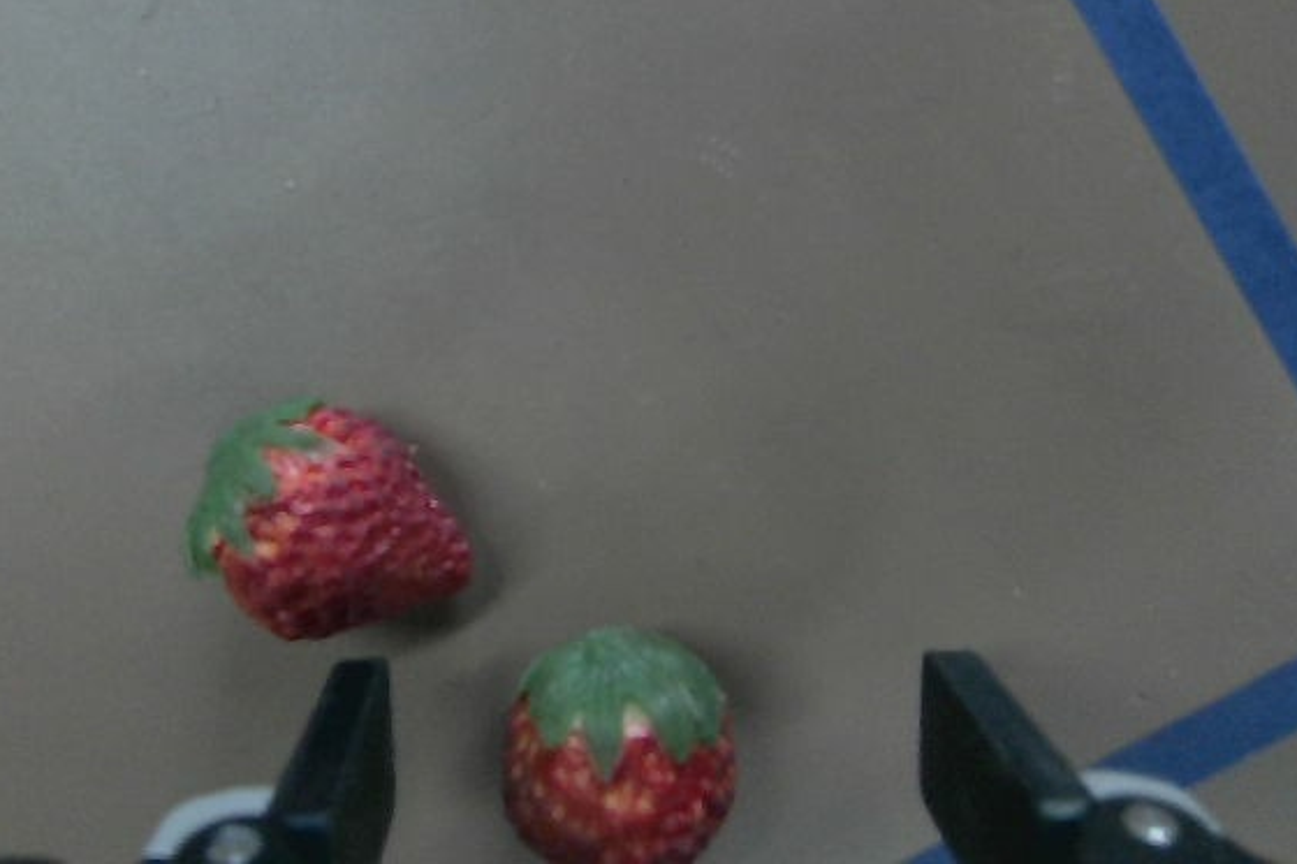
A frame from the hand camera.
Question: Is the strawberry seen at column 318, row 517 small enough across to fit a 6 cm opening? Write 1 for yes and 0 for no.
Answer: 1

